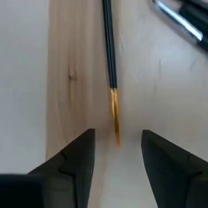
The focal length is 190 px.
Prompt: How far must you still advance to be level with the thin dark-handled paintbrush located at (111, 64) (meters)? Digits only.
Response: 0.009

